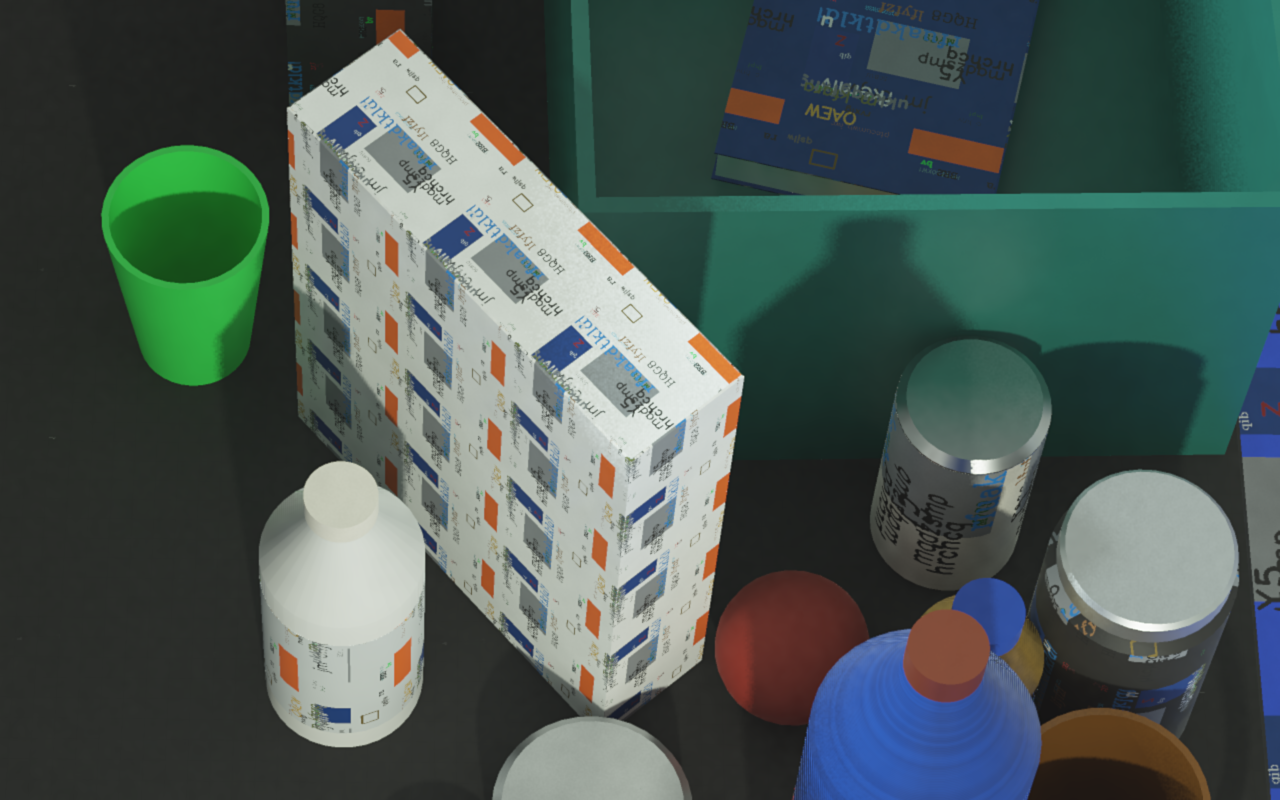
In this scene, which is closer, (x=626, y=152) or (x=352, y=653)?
(x=352, y=653)

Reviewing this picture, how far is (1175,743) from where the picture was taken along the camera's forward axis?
1.82m

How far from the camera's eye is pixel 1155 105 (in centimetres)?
208.7

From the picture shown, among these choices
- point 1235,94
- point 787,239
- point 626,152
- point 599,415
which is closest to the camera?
point 599,415

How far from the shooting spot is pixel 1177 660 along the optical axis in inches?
71.76

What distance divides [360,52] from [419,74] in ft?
0.67

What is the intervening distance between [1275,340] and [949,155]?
95.6 cm

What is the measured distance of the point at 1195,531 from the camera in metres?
1.82

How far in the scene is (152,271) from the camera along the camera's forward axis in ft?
6.52

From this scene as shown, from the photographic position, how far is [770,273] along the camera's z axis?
6.042 feet

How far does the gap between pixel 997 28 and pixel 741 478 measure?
0.842ft

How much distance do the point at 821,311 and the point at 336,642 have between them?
248 millimetres

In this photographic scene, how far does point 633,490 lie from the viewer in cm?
171.7

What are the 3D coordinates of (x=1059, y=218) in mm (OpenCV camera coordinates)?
(171, -74, 1811)

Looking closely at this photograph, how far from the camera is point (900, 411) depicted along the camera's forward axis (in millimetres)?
1871

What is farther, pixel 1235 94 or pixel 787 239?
pixel 1235 94

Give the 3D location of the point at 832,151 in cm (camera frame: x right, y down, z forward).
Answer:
(8.8, -11.4, 203.8)

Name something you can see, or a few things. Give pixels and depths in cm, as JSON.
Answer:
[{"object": "box", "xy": [507, 380], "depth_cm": 174.6}, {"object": "jar", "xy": [1134, 598], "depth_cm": 180.4}]
